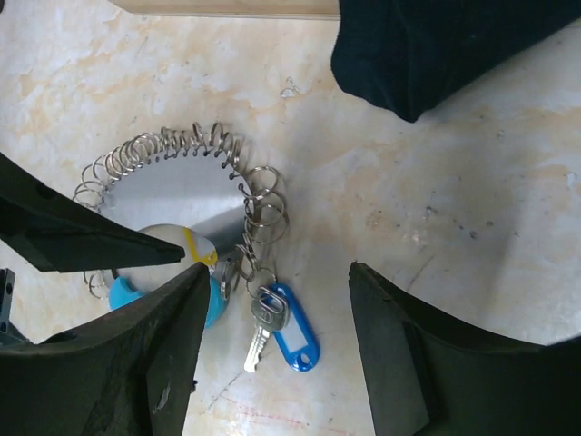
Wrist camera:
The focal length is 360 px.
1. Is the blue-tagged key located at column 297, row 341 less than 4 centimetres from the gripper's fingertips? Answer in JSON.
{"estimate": false}
